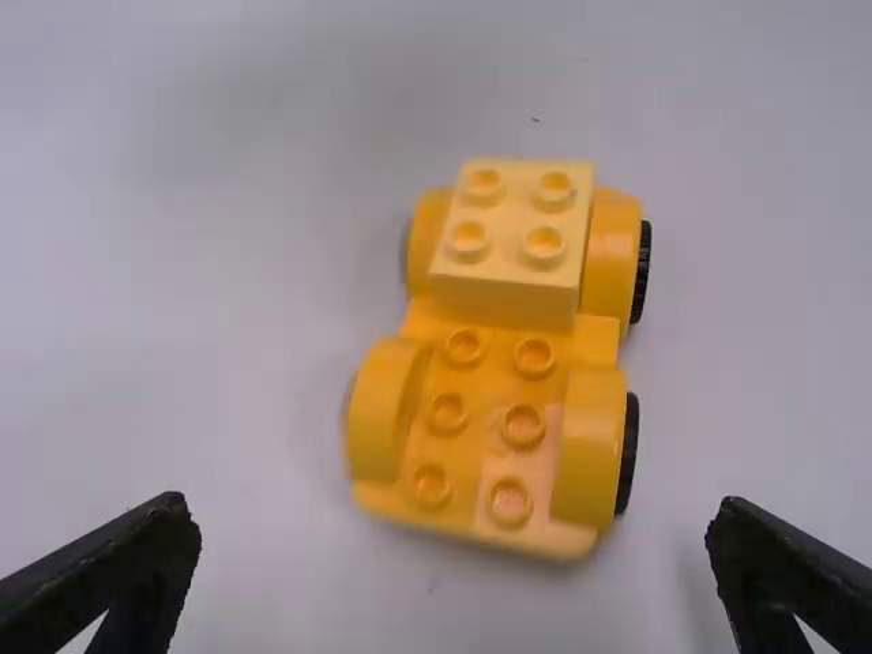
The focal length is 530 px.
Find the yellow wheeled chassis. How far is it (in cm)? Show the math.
Location: (477, 395)
Opposite edges: (471, 538), (542, 159)
Apparent span = √((542 - 471)² + (538 - 159)²) = 386 px
Real span ≈ 8.8 cm
Distance from the camera = focal length × real span / apparent span = 530 × 8.8 / 386 = 12.1 cm
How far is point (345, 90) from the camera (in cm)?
22.3
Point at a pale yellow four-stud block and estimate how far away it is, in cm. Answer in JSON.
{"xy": [507, 222], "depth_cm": 12.1}
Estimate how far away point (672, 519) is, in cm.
11.9
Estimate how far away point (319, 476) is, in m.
0.138
